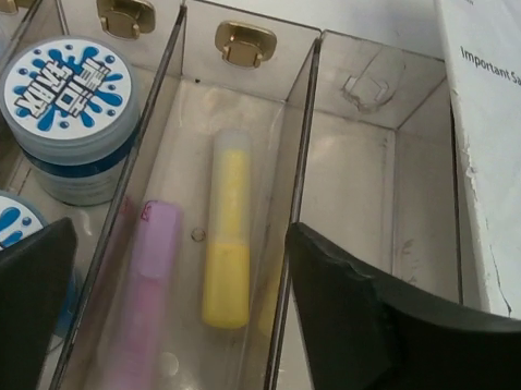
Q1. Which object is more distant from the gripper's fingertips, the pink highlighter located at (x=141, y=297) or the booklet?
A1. The booklet.

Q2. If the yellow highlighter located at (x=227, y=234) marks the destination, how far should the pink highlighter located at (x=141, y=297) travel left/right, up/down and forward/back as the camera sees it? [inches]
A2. Right 1.8in, up 1.3in, forward 0.2in.

